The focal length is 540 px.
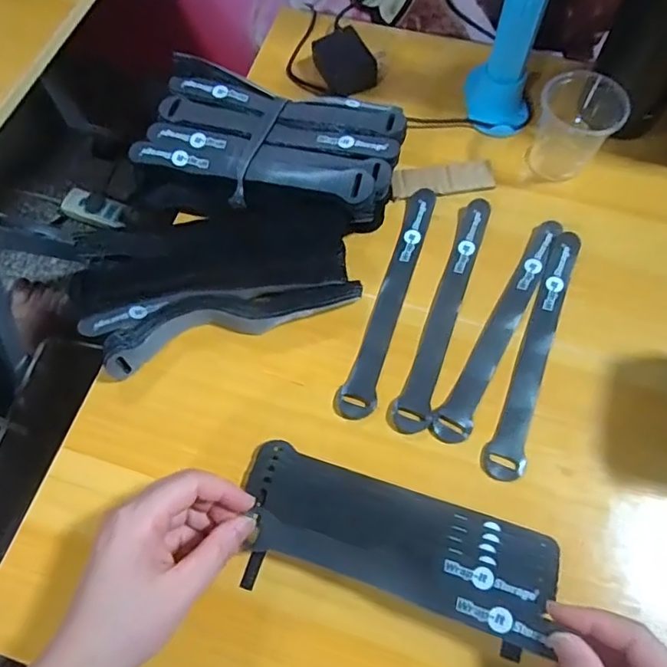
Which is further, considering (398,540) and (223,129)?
(223,129)

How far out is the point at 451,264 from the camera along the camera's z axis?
443mm

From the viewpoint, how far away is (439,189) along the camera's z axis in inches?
18.52

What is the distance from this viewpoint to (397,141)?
1.468ft

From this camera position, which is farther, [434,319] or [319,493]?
[434,319]

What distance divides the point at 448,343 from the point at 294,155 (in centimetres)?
19.8

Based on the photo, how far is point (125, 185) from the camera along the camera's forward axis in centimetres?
118.1

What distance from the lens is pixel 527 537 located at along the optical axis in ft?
1.138

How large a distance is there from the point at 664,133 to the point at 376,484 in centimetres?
42.9

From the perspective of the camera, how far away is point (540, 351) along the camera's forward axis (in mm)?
407

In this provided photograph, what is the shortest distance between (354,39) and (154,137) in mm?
222

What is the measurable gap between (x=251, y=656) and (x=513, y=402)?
0.782 feet

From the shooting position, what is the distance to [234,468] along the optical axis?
1.218 ft

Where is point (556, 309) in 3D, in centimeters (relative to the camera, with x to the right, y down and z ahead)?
(17.3, -1.9, 42.2)

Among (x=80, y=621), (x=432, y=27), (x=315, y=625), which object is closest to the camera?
(x=80, y=621)

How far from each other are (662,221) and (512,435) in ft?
0.863

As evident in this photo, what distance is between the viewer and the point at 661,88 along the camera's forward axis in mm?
461

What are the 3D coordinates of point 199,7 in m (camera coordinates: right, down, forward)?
(-0.169, -0.412, 0.687)

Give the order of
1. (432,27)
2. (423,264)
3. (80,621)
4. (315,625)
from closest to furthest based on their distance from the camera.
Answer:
1. (80,621)
2. (315,625)
3. (423,264)
4. (432,27)

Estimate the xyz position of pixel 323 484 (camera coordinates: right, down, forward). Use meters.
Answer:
(-0.007, 0.100, 0.361)

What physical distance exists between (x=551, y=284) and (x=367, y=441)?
195mm

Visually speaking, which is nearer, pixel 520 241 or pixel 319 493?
pixel 319 493

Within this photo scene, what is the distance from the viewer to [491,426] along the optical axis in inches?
15.00
